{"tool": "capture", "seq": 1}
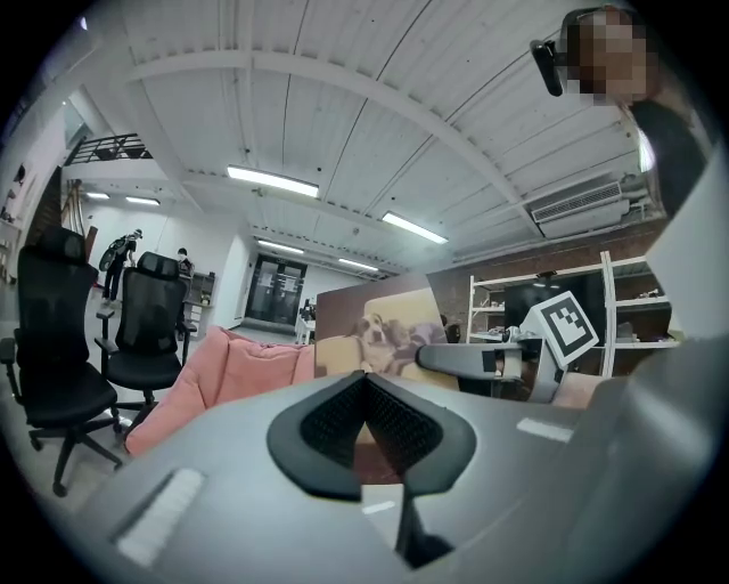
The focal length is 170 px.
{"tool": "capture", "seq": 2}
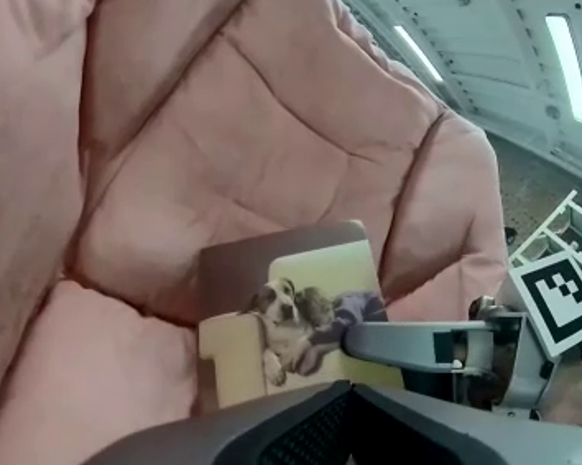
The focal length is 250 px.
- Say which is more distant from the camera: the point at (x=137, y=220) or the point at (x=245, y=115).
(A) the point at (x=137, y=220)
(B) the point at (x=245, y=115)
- B
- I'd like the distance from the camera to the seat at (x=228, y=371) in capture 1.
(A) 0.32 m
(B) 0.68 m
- B
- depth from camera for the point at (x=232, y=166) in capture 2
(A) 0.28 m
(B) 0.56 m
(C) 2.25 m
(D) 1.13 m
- A
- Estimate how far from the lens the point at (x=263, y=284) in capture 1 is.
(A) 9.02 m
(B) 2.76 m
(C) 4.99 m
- C
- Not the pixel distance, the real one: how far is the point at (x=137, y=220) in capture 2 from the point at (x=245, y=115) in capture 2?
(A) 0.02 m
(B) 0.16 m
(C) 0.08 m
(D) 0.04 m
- B
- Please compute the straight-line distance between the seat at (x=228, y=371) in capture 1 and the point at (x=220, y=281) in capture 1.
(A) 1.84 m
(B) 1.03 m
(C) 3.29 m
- C
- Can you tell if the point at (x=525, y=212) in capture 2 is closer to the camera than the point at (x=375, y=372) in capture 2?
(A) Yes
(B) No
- B
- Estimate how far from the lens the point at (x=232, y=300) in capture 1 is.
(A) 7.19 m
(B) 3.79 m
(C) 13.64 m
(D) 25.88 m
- B
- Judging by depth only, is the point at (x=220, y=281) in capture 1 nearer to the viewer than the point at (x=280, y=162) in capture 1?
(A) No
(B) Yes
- A
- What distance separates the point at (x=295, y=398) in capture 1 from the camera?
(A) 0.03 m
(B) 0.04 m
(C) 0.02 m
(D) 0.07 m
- D
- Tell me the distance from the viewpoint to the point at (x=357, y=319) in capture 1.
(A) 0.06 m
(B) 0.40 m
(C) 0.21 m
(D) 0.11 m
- C
